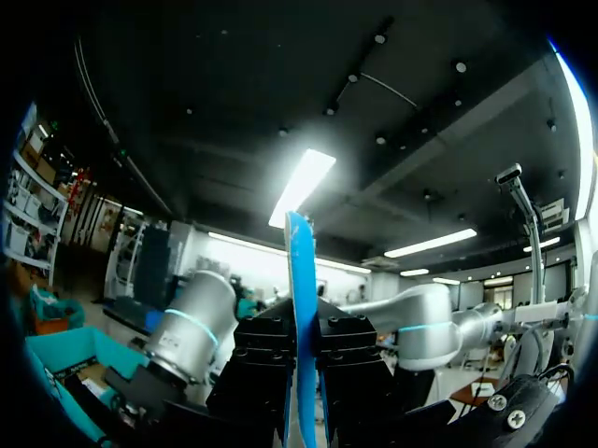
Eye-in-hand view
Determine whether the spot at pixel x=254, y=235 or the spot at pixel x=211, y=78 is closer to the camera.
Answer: The spot at pixel x=211, y=78.
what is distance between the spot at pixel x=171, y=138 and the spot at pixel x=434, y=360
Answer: ~3.49 m.
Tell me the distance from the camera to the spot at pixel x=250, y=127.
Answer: ~2.08 m.
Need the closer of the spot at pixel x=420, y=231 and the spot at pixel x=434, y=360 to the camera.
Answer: The spot at pixel x=434, y=360.
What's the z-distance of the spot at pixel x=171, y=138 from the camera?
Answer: ~2.29 m.
